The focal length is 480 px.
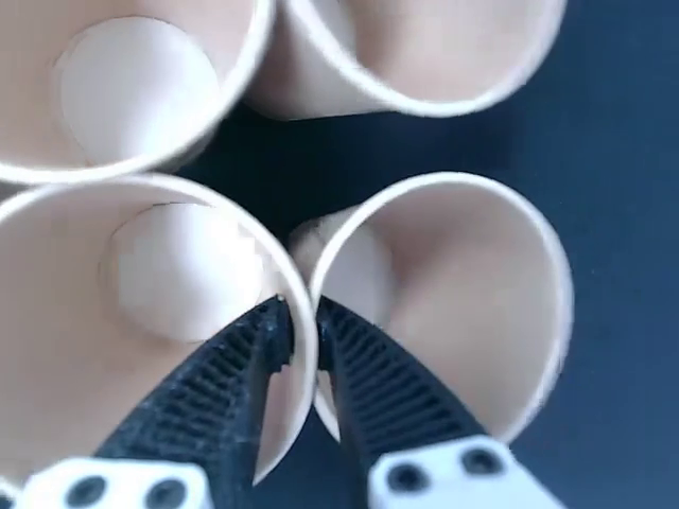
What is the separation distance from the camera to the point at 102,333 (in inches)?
6.55

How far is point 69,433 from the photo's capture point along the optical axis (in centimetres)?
13.3

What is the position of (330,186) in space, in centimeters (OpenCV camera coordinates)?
(-0.1, -2.6, 20.3)

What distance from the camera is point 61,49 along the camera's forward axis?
0.171m

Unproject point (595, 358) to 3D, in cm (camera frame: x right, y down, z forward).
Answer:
(13.9, 5.9, 25.6)

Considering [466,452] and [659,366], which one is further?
[659,366]

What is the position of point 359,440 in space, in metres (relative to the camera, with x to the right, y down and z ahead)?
(0.005, 0.035, 0.088)

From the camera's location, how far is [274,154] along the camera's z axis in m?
0.195

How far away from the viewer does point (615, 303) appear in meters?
0.255

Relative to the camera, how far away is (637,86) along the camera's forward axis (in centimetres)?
24.3

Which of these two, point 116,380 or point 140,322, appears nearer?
point 116,380

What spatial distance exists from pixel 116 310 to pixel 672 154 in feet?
0.921

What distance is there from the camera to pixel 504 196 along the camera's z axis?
0.140 metres

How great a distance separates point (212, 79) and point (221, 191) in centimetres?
4.4

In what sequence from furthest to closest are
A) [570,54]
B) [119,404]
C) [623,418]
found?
[623,418]
[570,54]
[119,404]

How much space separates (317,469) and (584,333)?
0.151m

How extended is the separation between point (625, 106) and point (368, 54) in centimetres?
13.8

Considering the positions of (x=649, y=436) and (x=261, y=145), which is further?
(x=649, y=436)

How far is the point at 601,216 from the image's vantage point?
0.807 ft

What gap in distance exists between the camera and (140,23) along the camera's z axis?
18.1cm

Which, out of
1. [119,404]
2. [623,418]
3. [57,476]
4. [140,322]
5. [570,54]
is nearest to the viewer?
[57,476]

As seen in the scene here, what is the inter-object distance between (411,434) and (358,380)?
0.018 m

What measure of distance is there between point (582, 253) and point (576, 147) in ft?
0.174
